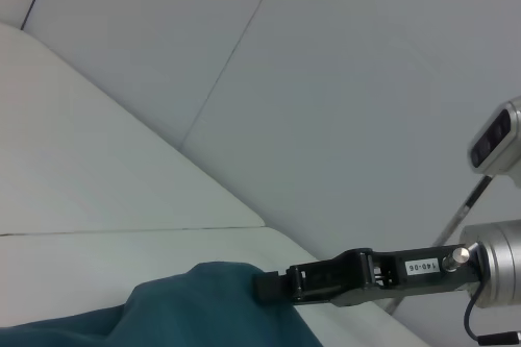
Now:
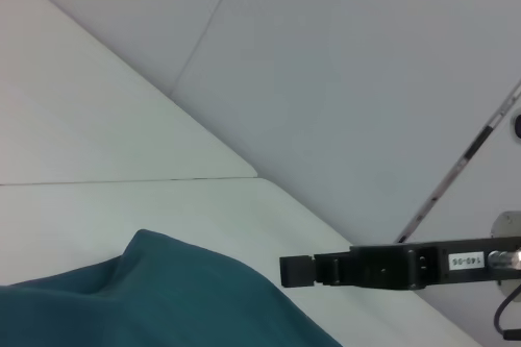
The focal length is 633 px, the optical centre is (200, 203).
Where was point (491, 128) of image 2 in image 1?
[490, 178]
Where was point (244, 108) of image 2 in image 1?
[251, 161]
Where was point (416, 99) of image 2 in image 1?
[416, 150]
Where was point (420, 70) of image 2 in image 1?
[419, 123]
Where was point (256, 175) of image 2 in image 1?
[264, 224]
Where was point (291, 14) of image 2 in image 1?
[294, 71]
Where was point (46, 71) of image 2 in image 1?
[62, 127]
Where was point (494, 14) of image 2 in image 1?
[488, 69]
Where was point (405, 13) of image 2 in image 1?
[403, 69]
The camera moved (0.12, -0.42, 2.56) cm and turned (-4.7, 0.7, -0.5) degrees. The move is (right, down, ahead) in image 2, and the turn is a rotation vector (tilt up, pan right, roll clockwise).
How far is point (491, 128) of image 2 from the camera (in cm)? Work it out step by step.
Match in image 1: (490, 178)
Lens distortion: small
Corrected for the turn = (490, 178) rotated by (4.7, -0.7, 0.5) degrees = (483, 129)
Disparity in x = 483 - 491 = -8 px, too small to triangulate
Depth ≈ 72.5 cm
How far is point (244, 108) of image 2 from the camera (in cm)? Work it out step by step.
Match in image 1: (251, 161)
Lens distortion: small
Corrected for the turn = (251, 161) rotated by (4.7, -0.7, 0.5) degrees = (244, 109)
Disparity in y = 109 - 108 = 1 px, too small to triangulate
Depth ≈ 87.0 cm
